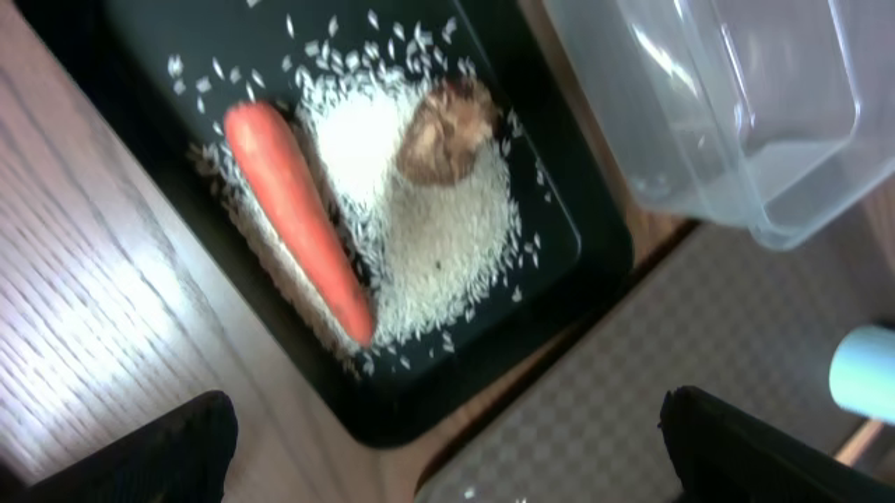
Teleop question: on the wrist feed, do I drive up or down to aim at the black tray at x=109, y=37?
Up

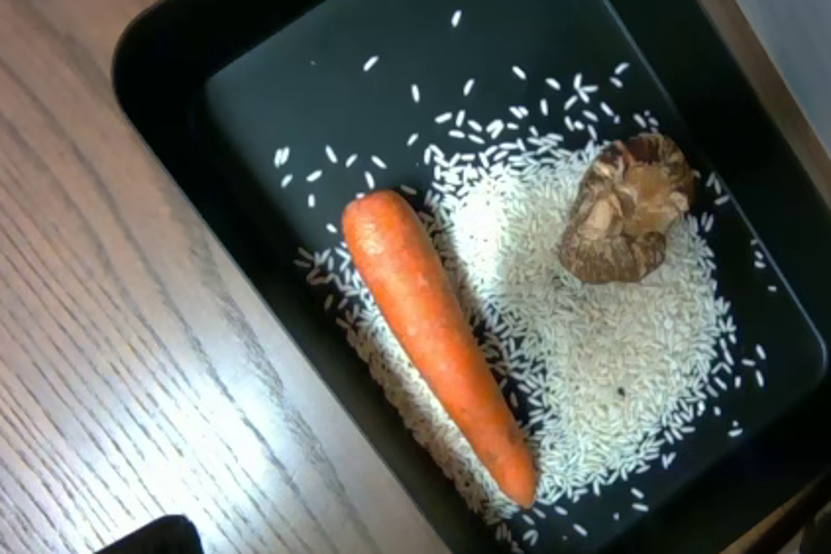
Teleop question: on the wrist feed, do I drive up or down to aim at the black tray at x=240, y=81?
Up

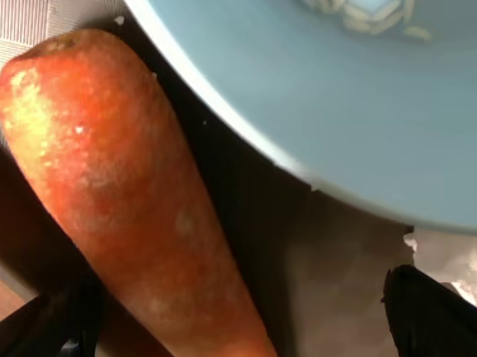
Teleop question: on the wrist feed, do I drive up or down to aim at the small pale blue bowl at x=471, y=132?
Up

